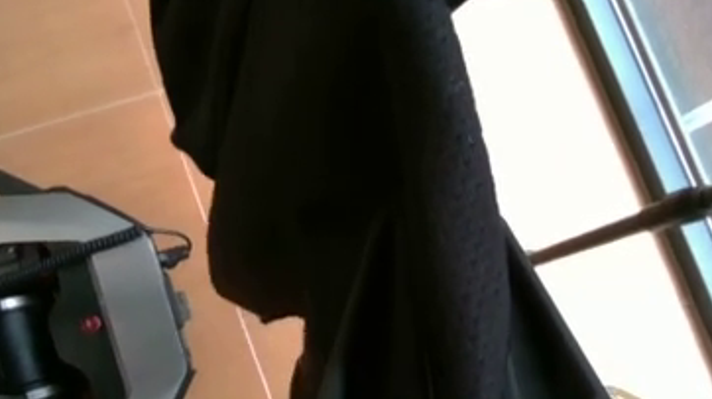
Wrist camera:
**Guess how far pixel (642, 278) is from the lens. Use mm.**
1432

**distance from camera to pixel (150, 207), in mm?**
1319

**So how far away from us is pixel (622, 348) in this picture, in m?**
1.394

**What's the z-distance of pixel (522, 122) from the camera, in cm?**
147.4

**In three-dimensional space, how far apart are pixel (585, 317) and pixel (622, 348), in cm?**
11.5

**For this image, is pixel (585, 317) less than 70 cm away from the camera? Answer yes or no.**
No.

